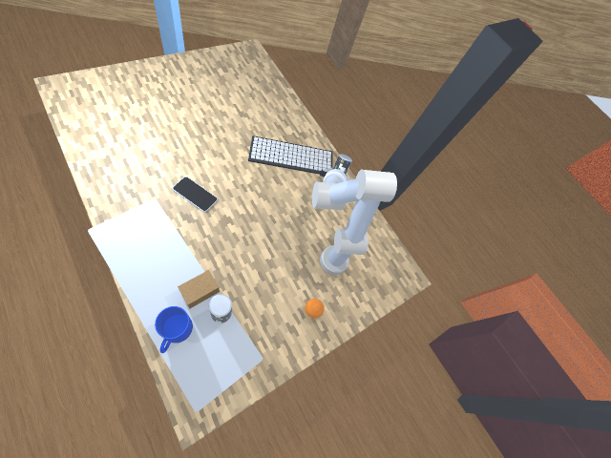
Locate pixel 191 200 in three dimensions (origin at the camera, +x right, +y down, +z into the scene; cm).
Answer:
(-42.2, -10.4, 117.8)

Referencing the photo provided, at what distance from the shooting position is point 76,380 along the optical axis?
1487 millimetres

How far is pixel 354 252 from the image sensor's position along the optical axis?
3.323 feet

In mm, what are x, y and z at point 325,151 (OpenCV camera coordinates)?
(86, -343, 1404)

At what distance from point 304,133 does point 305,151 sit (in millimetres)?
118

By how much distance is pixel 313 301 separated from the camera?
3.503ft

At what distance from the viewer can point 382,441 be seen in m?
1.65

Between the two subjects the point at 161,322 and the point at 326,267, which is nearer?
the point at 161,322

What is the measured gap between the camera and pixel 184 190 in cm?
119.0

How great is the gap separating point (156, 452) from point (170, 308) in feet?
3.20

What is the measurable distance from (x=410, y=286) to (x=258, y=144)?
0.85 m

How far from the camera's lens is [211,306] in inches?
36.43

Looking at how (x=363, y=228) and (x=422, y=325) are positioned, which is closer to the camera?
(x=363, y=228)

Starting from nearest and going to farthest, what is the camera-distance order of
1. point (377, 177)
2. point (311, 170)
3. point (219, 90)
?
point (377, 177), point (311, 170), point (219, 90)

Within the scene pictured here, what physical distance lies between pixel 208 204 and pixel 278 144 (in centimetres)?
40.6

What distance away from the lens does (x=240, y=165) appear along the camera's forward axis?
129.8 cm

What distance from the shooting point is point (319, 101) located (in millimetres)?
2606
